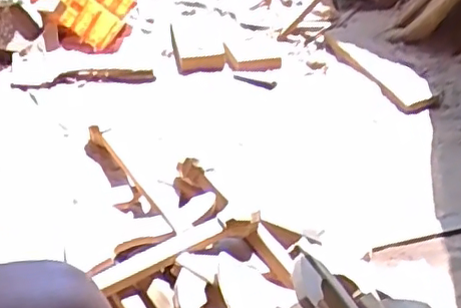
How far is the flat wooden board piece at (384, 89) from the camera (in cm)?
132.4
